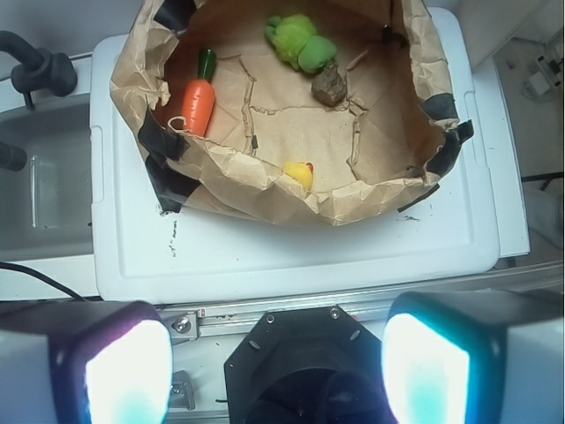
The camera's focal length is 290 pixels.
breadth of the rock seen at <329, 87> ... 3 cm
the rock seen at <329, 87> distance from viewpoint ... 28 cm
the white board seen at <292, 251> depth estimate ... 29 cm
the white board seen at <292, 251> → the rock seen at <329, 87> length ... 17 cm
